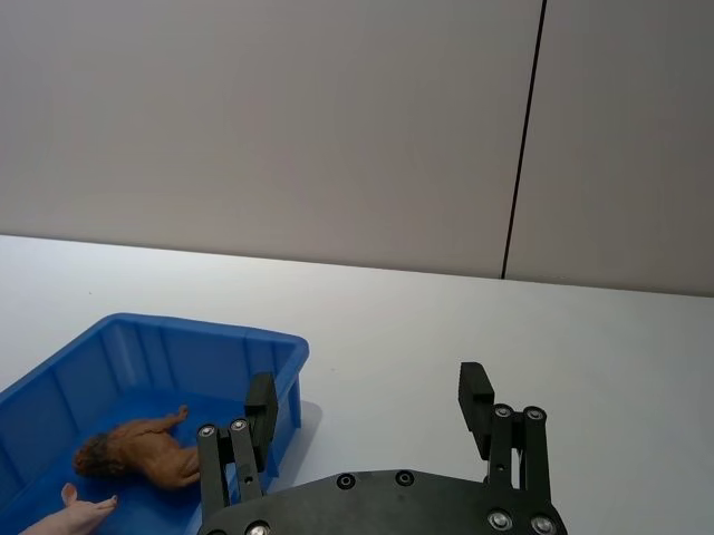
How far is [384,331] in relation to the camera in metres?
0.470

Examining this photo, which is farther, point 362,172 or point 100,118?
point 100,118

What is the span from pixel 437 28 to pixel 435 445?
417mm

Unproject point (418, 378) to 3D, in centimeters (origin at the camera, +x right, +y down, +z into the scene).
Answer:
(5.9, 10.2, 40.5)

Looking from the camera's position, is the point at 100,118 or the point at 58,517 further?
the point at 100,118

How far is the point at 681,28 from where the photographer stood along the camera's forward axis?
0.422 meters

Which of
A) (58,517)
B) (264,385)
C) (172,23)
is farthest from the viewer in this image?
(172,23)

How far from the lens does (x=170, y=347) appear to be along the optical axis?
361 mm

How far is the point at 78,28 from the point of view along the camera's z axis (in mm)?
547

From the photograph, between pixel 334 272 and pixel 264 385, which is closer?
pixel 264 385

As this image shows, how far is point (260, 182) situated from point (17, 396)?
378mm

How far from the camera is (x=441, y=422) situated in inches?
14.04

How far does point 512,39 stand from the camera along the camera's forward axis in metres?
0.458

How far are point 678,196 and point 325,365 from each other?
17.08 inches

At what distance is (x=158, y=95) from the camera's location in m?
0.566

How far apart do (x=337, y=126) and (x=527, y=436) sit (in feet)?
1.538

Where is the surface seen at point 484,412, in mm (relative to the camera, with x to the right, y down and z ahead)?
(43, 49, 146)

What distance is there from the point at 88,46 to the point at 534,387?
656mm

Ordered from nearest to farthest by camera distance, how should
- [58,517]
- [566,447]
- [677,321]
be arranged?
[58,517] → [566,447] → [677,321]

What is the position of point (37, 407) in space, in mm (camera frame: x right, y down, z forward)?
(-219, 96, 300)

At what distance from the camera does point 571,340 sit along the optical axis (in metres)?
0.454

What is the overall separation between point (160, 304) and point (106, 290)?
0.289ft

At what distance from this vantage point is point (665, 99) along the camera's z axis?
1.477ft
